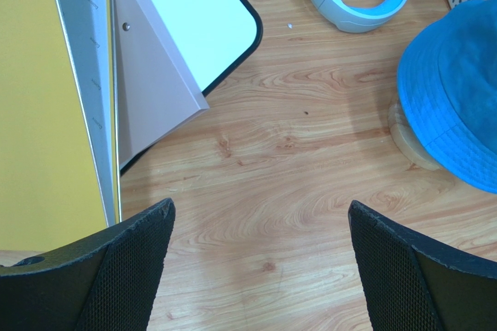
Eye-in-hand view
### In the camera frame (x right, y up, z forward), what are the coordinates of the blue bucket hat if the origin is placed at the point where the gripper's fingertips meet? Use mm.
(217, 120, 149)

